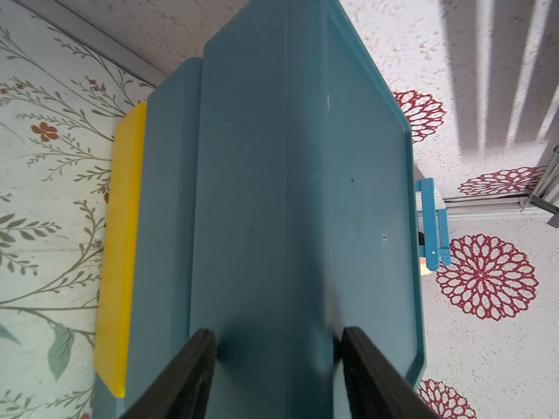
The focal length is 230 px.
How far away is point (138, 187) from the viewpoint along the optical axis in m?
0.173

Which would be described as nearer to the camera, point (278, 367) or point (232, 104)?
point (278, 367)

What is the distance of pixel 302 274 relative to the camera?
0.076 metres

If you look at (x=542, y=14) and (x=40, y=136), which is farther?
(x=542, y=14)

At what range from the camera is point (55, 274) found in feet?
0.620

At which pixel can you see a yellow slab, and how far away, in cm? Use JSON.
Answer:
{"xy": [121, 254], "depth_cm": 17.1}

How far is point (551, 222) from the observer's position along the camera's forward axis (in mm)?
344

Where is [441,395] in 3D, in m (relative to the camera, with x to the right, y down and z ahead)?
(0.456, 0.488, 0.649)

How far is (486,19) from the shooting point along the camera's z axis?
0.726 ft

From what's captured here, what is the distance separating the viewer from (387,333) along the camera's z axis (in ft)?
0.499

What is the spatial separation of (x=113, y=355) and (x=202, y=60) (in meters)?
0.188

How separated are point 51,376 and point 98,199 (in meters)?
0.134

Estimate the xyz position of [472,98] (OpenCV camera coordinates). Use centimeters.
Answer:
(26.7, -14.4, 31.6)

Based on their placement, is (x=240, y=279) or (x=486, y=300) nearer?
(x=240, y=279)

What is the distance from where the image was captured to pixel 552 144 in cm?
39.3

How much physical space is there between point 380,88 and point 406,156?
0.249 feet

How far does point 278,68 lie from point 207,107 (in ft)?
0.154

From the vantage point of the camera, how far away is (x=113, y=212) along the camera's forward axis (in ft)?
0.635
